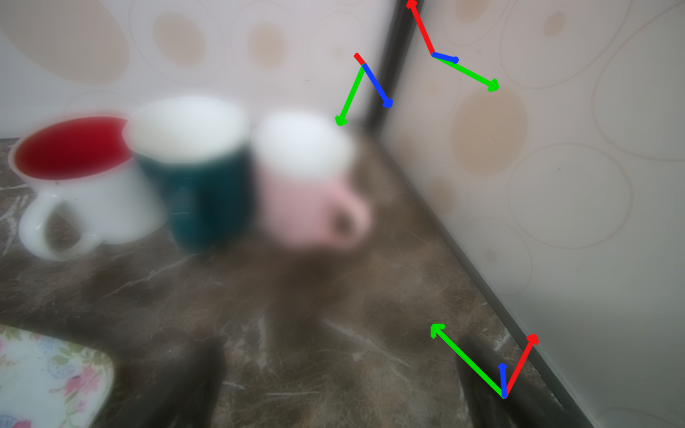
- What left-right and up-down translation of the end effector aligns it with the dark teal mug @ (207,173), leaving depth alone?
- Left 93 mm / up 34 mm.
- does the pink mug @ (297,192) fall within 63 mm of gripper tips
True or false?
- False.
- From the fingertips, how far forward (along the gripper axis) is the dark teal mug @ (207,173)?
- 102 mm.
